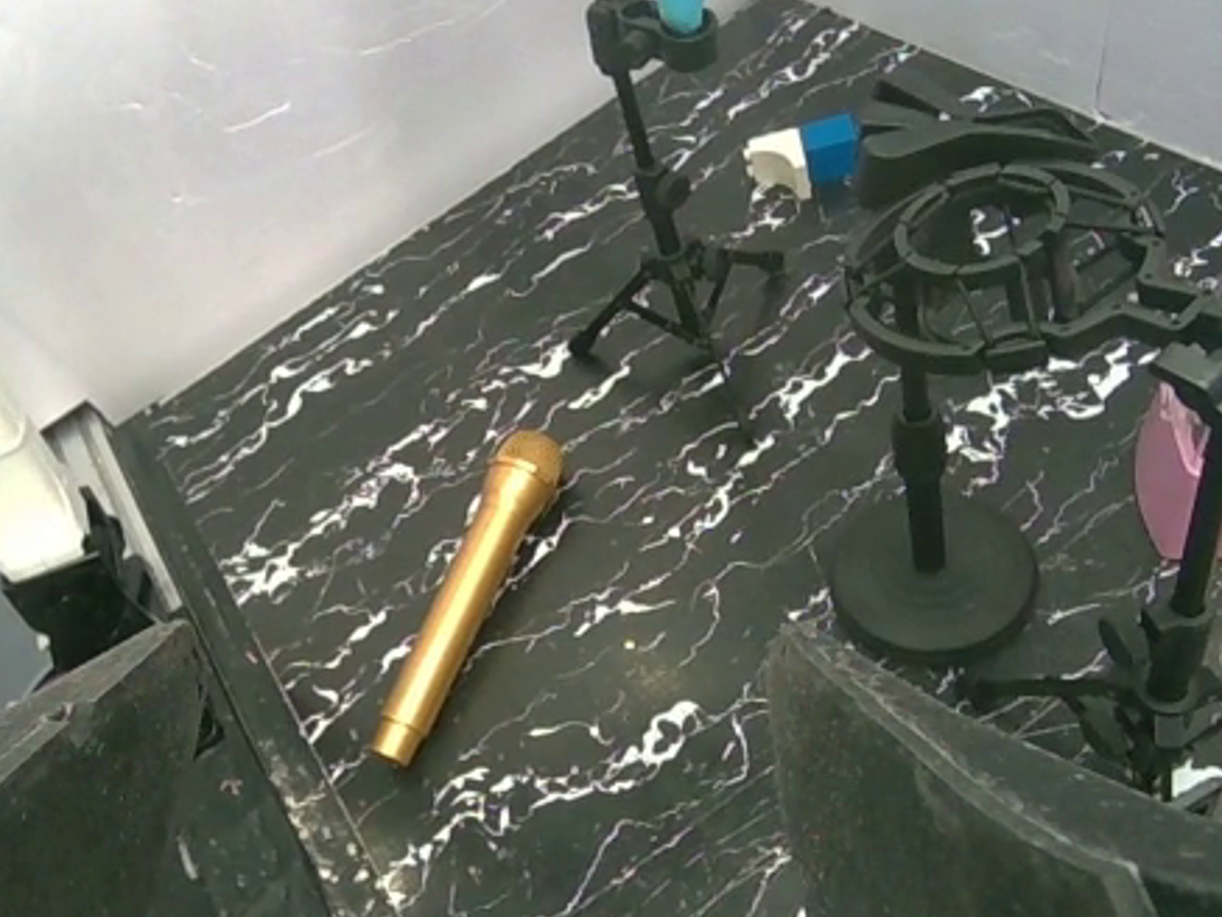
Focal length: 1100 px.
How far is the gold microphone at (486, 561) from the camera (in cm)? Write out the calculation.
Physical size ~ 23.1 cm
Endpoints: (398, 764), (543, 434)
Apparent size = sqrt((543 - 398)**2 + (764 - 434)**2) = 360 px
Depth = focal length * physical size / apparent size = 1100 * 23.1 / 360 = 70.6 cm
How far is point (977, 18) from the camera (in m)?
0.829
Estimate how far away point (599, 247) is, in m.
0.883
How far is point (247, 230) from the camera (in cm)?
95.8
